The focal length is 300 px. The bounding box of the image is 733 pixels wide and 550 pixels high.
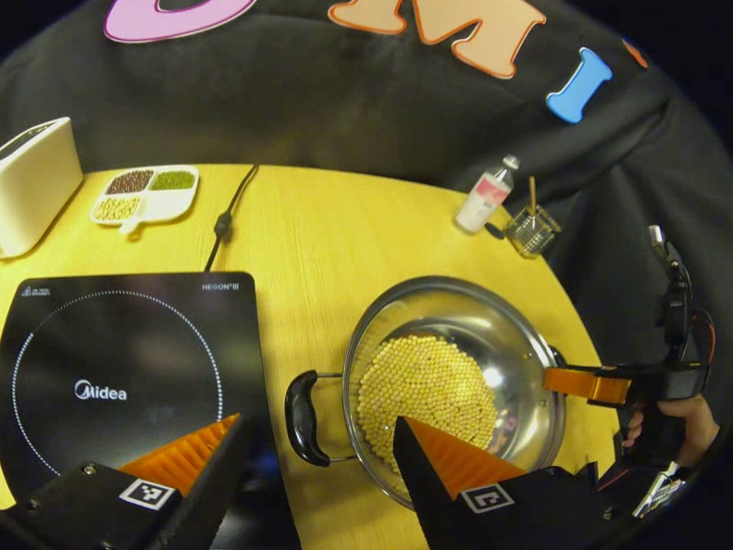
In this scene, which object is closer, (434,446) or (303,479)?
(434,446)

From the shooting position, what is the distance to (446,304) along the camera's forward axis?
30.0cm

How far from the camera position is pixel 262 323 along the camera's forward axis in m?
0.280

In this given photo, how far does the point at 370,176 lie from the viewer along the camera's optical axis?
1.860 ft

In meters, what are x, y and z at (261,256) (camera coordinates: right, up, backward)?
(-0.125, 0.027, -0.339)

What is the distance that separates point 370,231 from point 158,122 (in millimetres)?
409

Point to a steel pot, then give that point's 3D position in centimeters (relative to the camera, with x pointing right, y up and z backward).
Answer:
[504, 331], at (15.8, -6.8, -30.3)

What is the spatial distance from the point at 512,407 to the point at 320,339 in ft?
0.759

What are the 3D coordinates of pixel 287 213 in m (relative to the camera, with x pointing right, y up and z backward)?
(-0.112, 0.103, -0.410)

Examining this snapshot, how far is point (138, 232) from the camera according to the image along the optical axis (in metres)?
0.293

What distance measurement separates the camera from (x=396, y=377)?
26.2 cm

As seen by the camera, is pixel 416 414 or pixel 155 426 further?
pixel 416 414

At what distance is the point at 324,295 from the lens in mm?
332

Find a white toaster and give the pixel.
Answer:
(18,188)

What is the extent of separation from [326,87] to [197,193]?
0.898 ft

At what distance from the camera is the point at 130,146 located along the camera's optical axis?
0.342m

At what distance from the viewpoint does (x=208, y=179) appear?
0.409m

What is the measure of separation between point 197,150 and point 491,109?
541 mm

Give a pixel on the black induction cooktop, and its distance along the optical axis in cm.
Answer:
(120, 396), 14.1 cm

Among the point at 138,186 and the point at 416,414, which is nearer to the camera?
the point at 416,414
